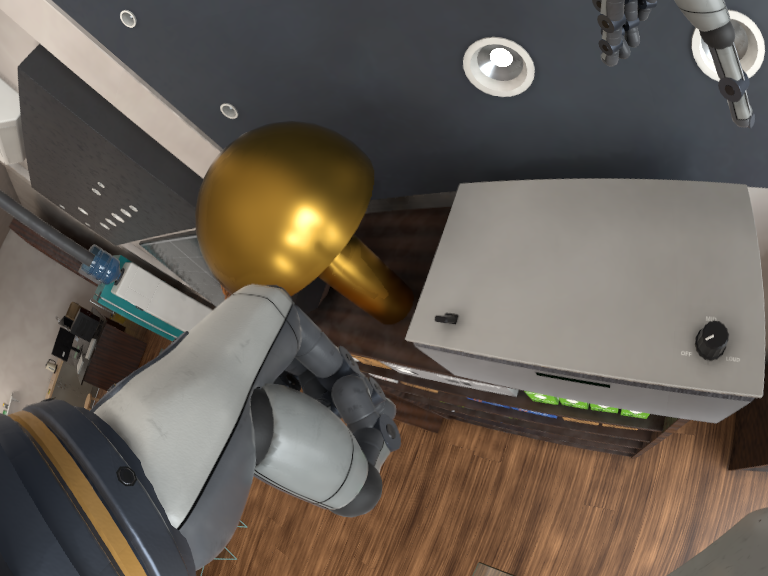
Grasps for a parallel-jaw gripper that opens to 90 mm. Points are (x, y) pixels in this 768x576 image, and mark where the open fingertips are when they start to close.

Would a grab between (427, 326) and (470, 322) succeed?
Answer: Yes

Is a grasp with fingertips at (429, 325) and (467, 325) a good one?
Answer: Yes

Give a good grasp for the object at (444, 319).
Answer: [[427, 321], [472, 319]]

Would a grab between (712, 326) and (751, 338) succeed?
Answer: No

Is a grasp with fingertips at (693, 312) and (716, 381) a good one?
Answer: Yes

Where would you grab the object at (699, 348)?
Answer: [[691, 328], [729, 358]]

